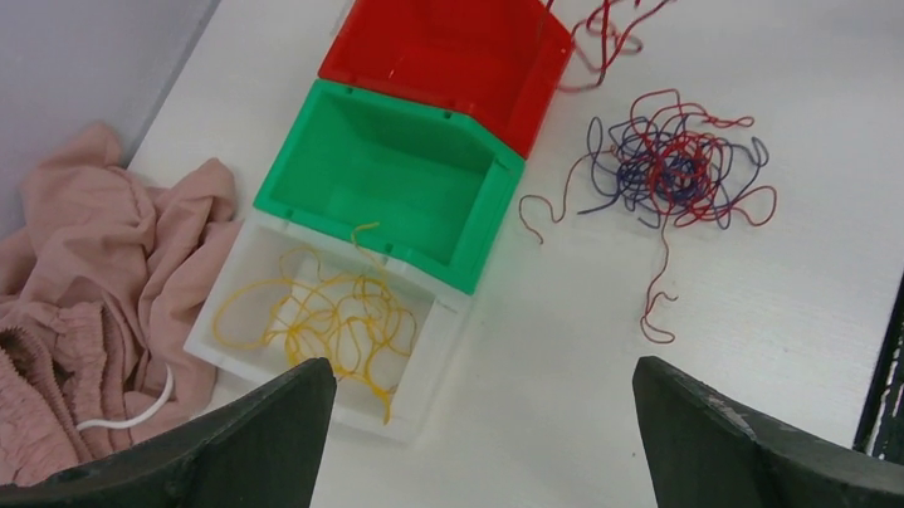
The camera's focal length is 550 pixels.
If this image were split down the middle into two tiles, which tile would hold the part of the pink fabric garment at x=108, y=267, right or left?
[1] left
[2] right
1

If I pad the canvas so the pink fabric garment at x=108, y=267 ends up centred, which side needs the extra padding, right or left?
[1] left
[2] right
1

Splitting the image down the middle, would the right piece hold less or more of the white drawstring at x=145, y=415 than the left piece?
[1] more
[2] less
2

